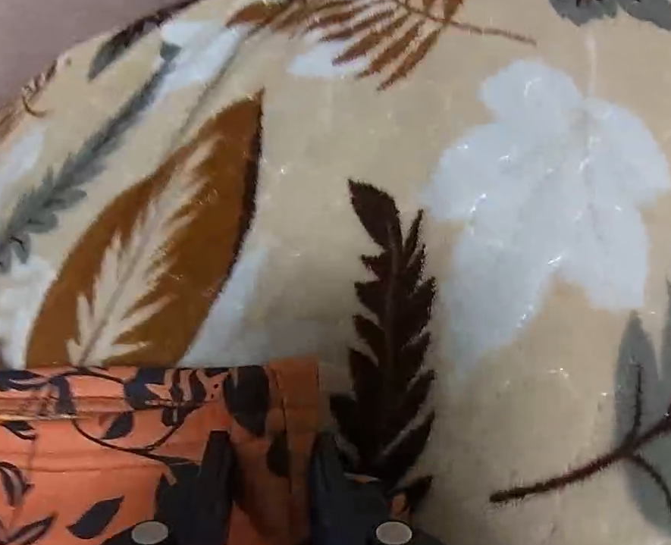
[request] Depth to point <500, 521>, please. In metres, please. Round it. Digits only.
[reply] 0.11
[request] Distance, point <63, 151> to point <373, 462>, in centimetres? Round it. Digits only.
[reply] 28
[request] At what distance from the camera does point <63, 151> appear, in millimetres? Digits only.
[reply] 276
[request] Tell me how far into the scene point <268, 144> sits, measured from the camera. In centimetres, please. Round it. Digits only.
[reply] 21
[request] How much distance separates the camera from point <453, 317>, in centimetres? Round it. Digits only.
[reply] 14
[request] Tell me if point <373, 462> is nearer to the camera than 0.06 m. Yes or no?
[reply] No
